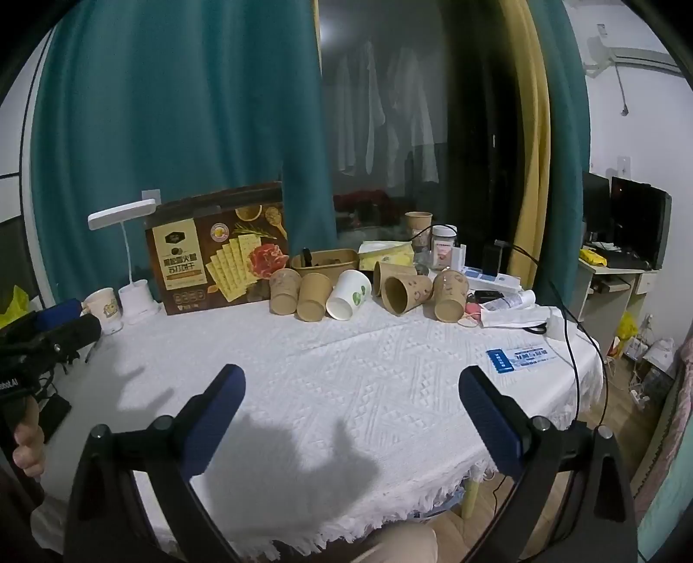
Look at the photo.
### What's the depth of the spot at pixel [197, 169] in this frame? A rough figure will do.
~53 centimetres

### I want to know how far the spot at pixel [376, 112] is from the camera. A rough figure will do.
~106 centimetres

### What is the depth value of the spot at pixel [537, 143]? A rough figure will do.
~66 centimetres

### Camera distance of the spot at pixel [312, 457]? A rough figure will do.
~24 centimetres

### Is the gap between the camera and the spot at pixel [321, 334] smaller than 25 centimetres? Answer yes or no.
no

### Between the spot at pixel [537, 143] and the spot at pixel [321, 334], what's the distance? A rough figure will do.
~95 centimetres

